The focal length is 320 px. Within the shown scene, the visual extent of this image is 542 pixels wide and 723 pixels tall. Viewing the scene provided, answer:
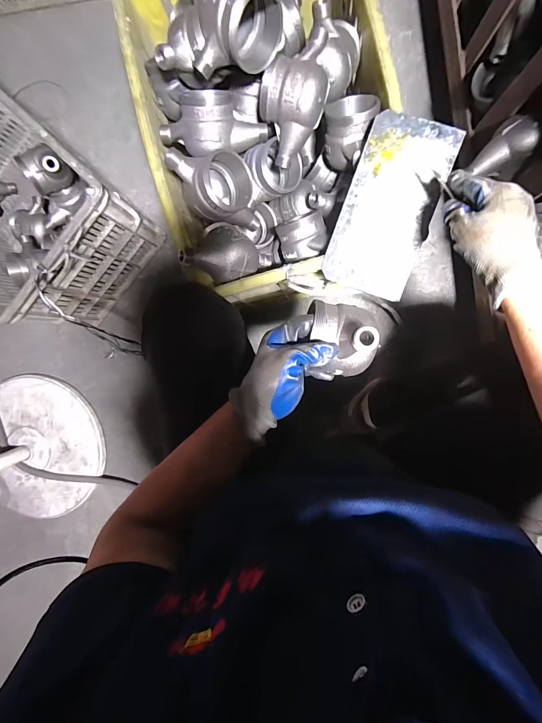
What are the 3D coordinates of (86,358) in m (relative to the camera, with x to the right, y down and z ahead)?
(-0.481, -0.009, 0.842)

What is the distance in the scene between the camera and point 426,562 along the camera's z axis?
19.3 cm

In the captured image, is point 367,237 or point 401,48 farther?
point 401,48

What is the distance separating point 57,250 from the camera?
554 mm

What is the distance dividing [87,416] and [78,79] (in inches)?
31.25

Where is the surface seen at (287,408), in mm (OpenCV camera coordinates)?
(18, 51, 354)

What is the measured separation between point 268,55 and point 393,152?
203mm

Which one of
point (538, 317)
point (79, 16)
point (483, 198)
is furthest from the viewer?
point (79, 16)

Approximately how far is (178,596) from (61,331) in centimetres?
83.4

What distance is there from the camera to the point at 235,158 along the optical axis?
1.470 ft

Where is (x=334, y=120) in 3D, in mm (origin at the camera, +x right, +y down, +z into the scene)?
(93, -354, 474)

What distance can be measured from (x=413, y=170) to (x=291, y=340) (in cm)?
30.9

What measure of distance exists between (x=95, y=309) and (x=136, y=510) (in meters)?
0.618

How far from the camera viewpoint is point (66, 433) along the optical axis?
2.691 ft

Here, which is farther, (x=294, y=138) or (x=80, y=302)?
(x=80, y=302)

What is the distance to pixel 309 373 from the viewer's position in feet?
1.327

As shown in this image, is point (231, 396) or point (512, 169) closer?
point (231, 396)

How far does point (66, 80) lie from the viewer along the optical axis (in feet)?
2.528

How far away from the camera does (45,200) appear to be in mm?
751

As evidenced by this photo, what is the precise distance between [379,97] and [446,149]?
0.127 meters

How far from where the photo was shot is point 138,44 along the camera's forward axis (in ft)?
1.605

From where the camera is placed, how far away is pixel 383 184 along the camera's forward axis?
0.447 m

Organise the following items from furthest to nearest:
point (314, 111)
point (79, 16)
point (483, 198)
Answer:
1. point (79, 16)
2. point (314, 111)
3. point (483, 198)
